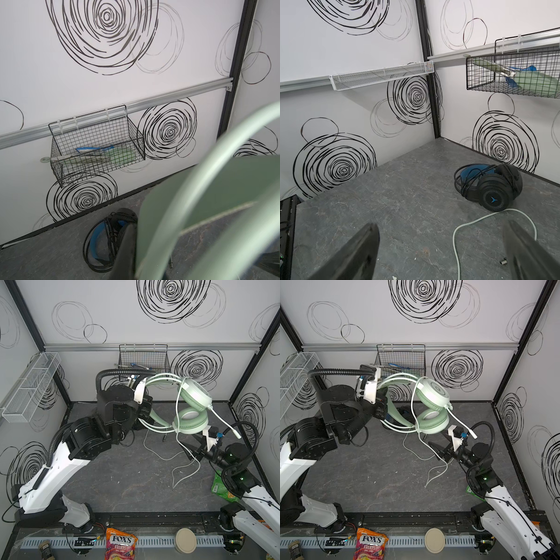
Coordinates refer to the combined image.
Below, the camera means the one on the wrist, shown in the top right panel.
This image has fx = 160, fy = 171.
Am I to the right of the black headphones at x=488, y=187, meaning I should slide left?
No

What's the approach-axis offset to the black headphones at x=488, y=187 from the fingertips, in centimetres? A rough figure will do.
26 centimetres

